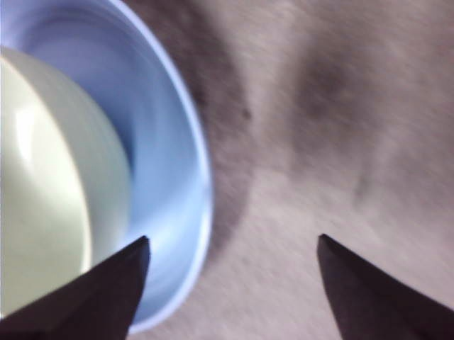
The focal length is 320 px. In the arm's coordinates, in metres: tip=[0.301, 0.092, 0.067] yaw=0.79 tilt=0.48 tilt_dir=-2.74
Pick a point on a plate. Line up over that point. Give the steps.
Plate: at (170, 177)
Spot straight below the gripper: (270, 213)
Offset right in the image ≈ -0.056 m
Offset up in the image ≈ 0.014 m
Image right, in the arm's axes = (cos(yaw), sin(yaw)) = (cos(0.79), sin(0.79)) = (0.704, 0.710)
Image up, in the arm's axes = (-sin(yaw), cos(yaw)) = (-0.710, 0.704)
Move = offset right · image right + offset up · image up = -0.056 · (0.704, 0.710) + 0.014 · (-0.710, 0.704) = (-0.049, -0.030) m
New position = tip + move = (0.301, 0.092) + (-0.049, -0.030) = (0.252, 0.062) m
Length of the move = √((-0.049)² + (-0.030)²) = 0.057 m
Lined up before the move (within 0.02 m)? 0.057 ≥ 0.02, so no
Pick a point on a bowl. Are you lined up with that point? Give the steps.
Bowl: at (42, 177)
Spot straight below the gripper: (270, 213)
Offset right in the image ≈ -0.149 m
Offset up in the image ≈ 0.006 m
Image right, in the arm's axes = (cos(yaw), sin(yaw)) = (cos(0.79), sin(0.79)) = (0.704, 0.710)
Image up, in the arm's axes = (-sin(yaw), cos(yaw)) = (-0.710, 0.704)
Move = offset right · image right + offset up · image up = -0.149 · (0.704, 0.710) + 0.006 · (-0.710, 0.704) = (-0.109, -0.102) m
New position = tip + move = (0.301, 0.092) + (-0.109, -0.102) = (0.192, -0.010) m
Length of the move = √((-0.109)² + (-0.102)²) = 0.149 m
Lined up (within 0.02 m)? 0.149 ≥ 0.02, so no
